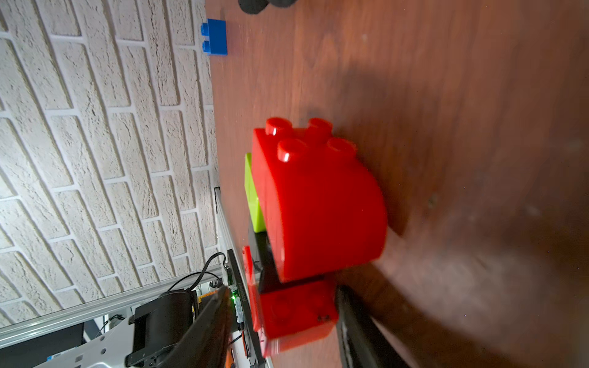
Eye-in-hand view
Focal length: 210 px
sideways alignment to the bottom red brick at column 293, row 312: 0.003 m right.
